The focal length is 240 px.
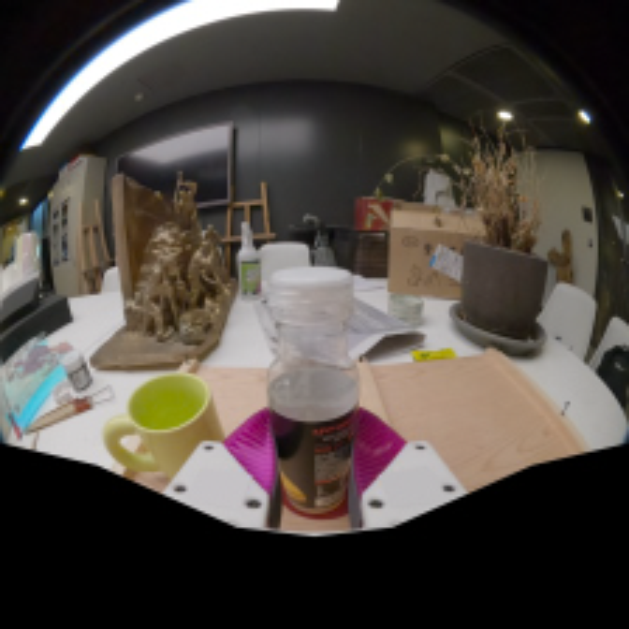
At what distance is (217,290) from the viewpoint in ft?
2.046

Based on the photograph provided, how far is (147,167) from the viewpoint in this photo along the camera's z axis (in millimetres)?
1765

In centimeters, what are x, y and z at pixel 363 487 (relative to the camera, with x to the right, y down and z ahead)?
(1.7, 6.2, 7.0)

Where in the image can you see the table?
[585, 394]

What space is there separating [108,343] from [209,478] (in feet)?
1.665

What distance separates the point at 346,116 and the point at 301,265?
181.7 centimetres

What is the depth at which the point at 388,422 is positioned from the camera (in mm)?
262

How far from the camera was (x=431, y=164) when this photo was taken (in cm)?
217.0

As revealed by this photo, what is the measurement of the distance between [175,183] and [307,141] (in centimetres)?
139.0

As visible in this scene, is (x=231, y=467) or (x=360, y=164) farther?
(x=360, y=164)

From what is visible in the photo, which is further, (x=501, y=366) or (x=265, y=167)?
(x=265, y=167)

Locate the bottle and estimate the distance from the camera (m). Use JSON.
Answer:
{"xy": [313, 394], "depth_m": 0.096}

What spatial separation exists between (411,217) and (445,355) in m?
0.508

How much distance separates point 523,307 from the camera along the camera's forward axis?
0.344 metres

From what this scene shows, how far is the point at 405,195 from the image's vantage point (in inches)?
89.76

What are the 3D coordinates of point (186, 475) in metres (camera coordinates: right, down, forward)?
(-0.049, 0.061, 0.067)

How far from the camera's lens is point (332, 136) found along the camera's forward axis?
2.005 metres

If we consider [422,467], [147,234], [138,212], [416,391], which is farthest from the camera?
[147,234]

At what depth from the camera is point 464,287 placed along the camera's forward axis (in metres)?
0.475
